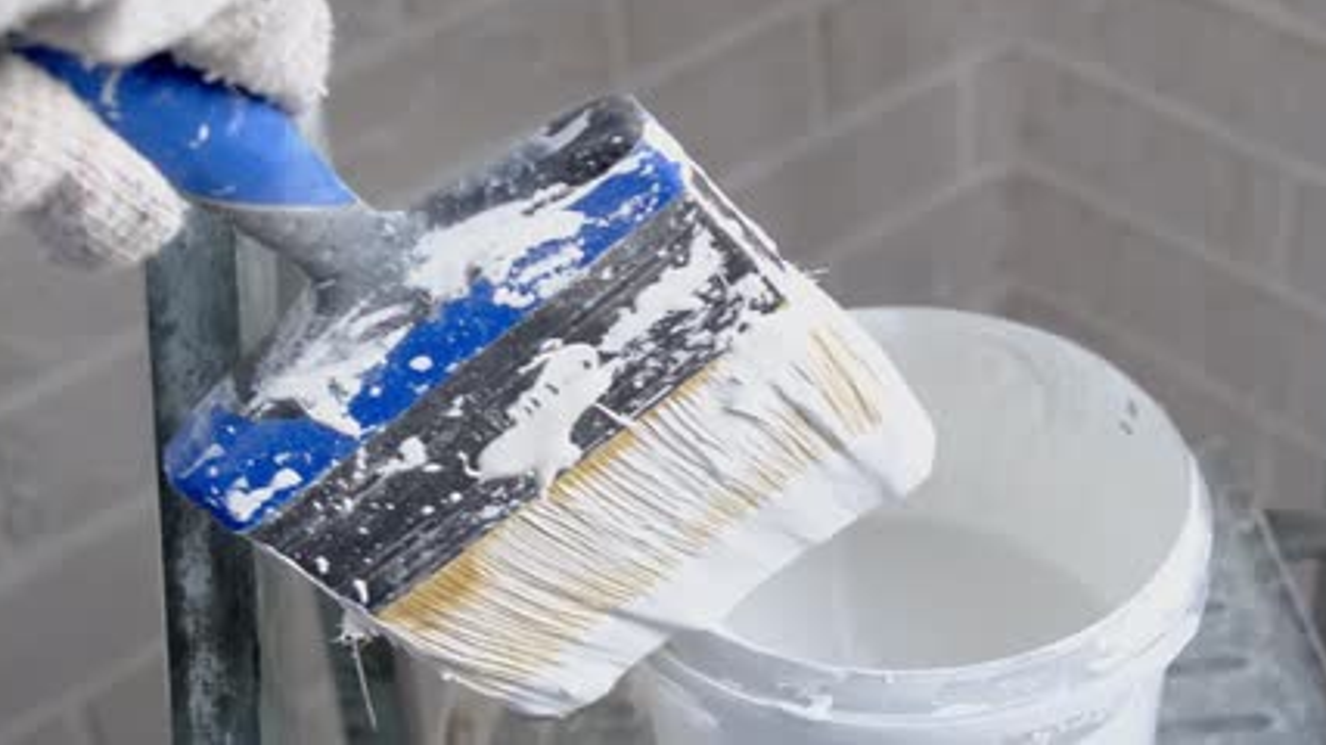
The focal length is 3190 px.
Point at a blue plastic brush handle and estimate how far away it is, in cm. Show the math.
Pixel: (203, 131)
Edge pixels: (23, 48), (355, 203)
Size in the image = sqrt((355 - 23)^2 + (203 - 48)^2) = 366 px
Physical size ≈ 7.2 cm
Distance = focal length * physical size / size in the image = 3190 * 7.2 / 366 = 62.8 cm
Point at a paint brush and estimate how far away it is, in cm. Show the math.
Pixel: (520, 392)
Edge pixels: (29, 51), (855, 516)
Size in the image = sqrt((855 - 29)^2 + (516 - 51)^2) = 948 px
Physical size ≈ 20.4 cm
Distance = focal length * physical size / size in the image = 3190 * 20.4 / 948 = 68.6 cm
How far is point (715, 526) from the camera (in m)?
0.73
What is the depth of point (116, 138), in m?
0.61
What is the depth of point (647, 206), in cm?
67.7
